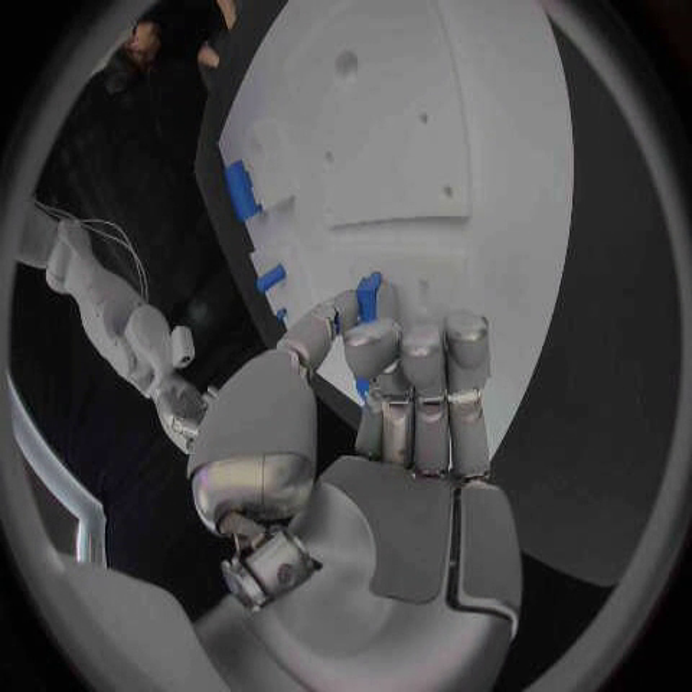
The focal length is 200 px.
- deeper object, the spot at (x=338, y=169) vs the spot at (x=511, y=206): The spot at (x=338, y=169)
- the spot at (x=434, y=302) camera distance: 4.6 inches
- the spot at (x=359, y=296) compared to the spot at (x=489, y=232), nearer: The spot at (x=489, y=232)
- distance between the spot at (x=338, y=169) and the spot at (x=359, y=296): 2.8 inches
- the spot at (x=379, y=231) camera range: 5.0 inches
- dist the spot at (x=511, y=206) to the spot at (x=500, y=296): 1.6 inches
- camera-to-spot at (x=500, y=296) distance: 3.5 inches
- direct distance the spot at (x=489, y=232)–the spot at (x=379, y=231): 2.8 inches
